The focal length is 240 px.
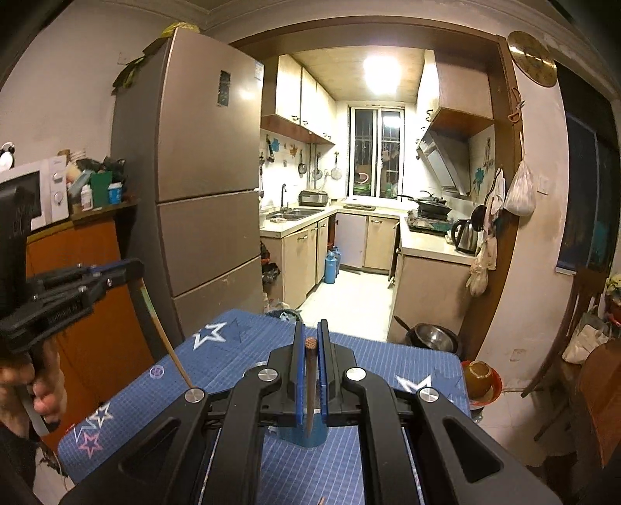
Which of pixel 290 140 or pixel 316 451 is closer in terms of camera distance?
pixel 316 451

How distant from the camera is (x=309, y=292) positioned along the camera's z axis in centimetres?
251.1

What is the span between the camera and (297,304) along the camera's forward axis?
2.074 m

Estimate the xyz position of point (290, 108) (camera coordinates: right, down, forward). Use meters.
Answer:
(-0.162, -1.289, 1.682)

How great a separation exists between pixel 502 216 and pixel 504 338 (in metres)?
0.686

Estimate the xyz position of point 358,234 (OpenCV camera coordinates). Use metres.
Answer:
(0.598, -0.361, 2.867)

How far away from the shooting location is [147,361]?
90.4 centimetres

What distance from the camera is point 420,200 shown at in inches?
72.89

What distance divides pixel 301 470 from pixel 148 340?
1.048m

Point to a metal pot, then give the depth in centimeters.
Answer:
(433, 338), 132.8 centimeters

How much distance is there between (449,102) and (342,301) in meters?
1.958

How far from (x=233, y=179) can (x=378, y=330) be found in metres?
1.586

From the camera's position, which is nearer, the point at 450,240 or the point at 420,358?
the point at 420,358

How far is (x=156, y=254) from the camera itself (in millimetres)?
754

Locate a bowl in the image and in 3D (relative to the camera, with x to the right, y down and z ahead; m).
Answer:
[481,377], at (0.876, 0.574, 0.882)

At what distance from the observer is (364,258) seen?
9.739 feet

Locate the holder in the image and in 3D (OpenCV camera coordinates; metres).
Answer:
(299, 433), at (-0.017, 0.282, 0.327)

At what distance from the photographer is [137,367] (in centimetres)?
84.4

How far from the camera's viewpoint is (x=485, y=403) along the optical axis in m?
0.809

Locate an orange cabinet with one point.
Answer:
(103,336)

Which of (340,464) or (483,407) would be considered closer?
(340,464)
